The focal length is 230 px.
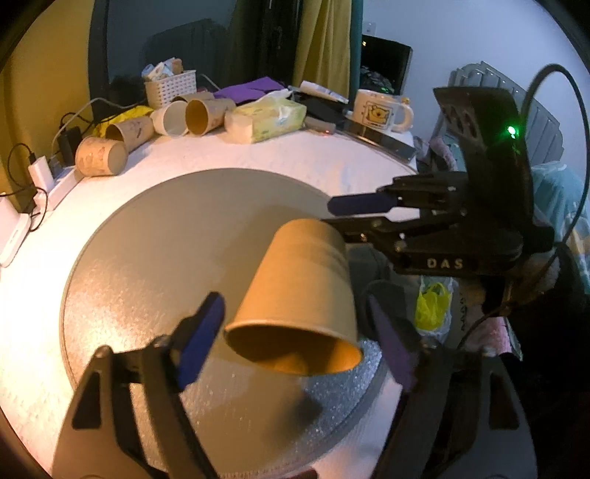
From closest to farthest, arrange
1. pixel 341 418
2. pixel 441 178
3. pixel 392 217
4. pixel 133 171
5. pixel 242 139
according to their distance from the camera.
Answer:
pixel 341 418 → pixel 441 178 → pixel 392 217 → pixel 133 171 → pixel 242 139

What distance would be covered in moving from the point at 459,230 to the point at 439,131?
87.32 inches

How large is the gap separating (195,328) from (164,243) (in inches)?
5.44

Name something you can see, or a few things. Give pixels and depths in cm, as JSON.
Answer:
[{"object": "round grey mat", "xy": [177, 258], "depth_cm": 17.7}, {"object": "brown paper cup", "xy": [298, 294], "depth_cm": 9.7}]

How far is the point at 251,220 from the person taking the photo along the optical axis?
0.215m

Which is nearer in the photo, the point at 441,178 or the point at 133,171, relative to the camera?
the point at 441,178

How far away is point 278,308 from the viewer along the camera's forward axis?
0.297 ft

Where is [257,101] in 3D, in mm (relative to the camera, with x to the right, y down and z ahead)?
(-59, -229, 324)

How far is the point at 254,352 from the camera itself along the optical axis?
4.59 inches

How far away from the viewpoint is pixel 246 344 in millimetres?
115

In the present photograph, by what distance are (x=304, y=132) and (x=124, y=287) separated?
37.1 cm

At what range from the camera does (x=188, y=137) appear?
1.155 ft

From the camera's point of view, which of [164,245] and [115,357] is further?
[164,245]

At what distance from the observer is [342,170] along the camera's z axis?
0.302 metres

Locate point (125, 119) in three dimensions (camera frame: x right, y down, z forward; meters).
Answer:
(-0.327, -0.233, 0.301)

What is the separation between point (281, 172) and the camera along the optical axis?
285 mm

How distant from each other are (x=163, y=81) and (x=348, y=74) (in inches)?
36.24

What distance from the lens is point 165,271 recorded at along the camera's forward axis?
0.166 meters
